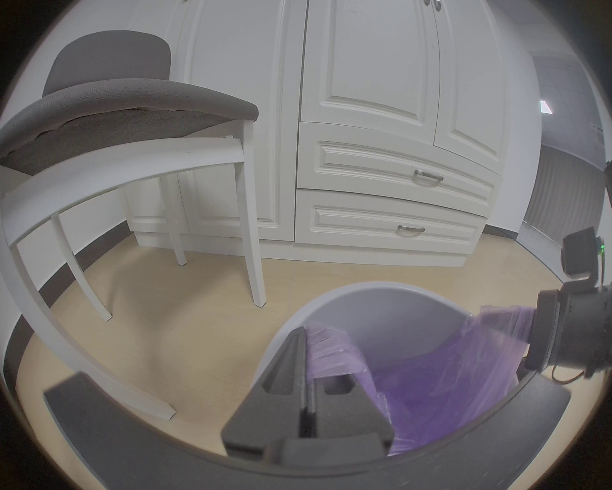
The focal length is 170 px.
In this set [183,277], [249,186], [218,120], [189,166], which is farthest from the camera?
[183,277]

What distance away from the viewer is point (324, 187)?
0.46m

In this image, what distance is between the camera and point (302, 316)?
0.393ft

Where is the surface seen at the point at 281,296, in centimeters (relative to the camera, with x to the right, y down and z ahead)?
(-7.0, 14.6, 46.0)

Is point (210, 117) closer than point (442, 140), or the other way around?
point (210, 117)

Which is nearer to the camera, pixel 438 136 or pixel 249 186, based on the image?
pixel 249 186

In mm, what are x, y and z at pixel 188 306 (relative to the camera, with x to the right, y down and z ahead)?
(-331, 172, 391)

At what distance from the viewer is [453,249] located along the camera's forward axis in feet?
1.79

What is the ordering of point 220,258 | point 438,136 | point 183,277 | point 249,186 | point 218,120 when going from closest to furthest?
point 218,120 < point 249,186 < point 438,136 < point 183,277 < point 220,258

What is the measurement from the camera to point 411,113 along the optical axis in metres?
0.33

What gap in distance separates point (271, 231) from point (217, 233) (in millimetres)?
203

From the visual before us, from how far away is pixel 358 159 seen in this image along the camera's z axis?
410 mm

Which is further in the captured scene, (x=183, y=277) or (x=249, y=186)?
(x=183, y=277)

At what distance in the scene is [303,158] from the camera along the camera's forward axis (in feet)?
1.37

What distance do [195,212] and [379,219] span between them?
62.6 centimetres

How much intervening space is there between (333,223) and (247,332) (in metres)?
0.40

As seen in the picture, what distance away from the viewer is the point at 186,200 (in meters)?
0.48

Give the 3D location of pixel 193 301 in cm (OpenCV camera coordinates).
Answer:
(-32.4, 16.1, 40.9)

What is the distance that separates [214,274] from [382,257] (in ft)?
1.99

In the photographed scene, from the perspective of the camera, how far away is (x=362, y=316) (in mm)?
177

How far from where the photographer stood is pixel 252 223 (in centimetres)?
30.7

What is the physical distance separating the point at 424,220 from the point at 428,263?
0.724ft

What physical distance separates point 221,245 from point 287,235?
0.26m
